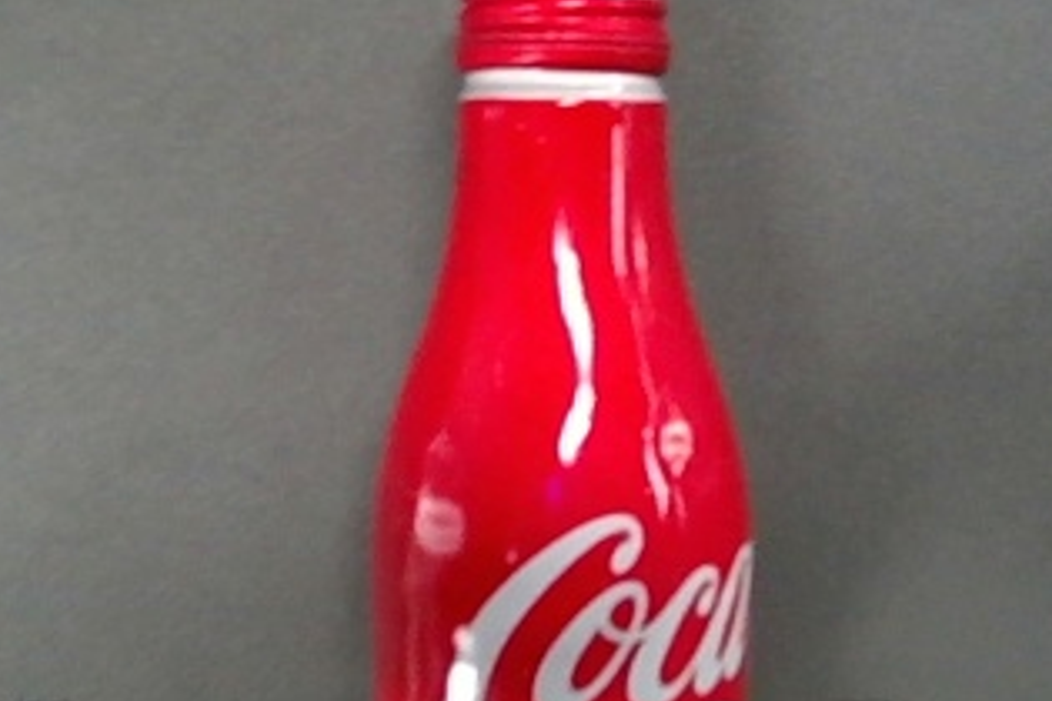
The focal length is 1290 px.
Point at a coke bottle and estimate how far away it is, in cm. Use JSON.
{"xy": [569, 589], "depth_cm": 14.9}
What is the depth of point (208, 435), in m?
0.201
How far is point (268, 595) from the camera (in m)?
0.203
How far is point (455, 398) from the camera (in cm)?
15.6
